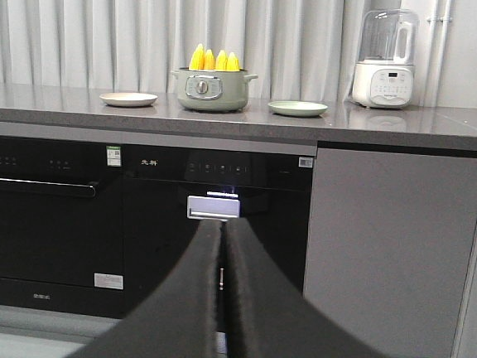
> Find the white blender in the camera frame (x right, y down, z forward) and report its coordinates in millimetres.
[586, -299, 1519]
